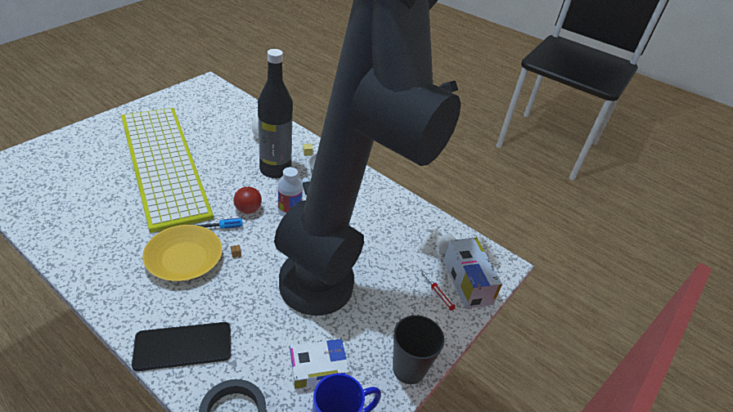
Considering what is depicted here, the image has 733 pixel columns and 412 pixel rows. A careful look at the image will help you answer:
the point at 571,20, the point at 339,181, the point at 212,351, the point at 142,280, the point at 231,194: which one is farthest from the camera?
the point at 571,20

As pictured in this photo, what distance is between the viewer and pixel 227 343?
0.91 metres

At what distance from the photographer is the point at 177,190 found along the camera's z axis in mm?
1163

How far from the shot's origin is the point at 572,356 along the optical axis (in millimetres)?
1787

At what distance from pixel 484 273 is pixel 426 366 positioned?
0.24 meters

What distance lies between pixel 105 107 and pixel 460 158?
171.1 centimetres

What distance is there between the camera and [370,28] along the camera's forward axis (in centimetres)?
72.1

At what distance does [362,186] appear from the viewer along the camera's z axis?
4.161ft

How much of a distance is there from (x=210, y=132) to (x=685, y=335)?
175.8cm

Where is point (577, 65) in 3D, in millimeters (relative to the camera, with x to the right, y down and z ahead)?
(947, -628, 2387)

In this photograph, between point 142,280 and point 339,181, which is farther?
point 142,280

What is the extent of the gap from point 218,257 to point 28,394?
2.997ft

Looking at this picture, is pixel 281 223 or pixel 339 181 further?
pixel 281 223

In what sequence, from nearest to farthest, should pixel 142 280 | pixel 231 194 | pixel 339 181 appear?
1. pixel 339 181
2. pixel 142 280
3. pixel 231 194

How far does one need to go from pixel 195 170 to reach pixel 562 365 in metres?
1.31

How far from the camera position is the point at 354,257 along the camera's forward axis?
956 millimetres

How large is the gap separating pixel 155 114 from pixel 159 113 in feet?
0.04

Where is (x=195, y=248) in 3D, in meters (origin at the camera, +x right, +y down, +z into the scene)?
(-0.342, 0.086, 1.063)

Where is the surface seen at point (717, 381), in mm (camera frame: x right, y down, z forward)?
(1168, 585, 1776)

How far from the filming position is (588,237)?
223.6 cm

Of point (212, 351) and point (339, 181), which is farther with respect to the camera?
point (212, 351)

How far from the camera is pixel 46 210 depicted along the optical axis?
43.34 inches

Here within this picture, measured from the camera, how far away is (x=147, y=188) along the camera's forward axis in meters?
1.16
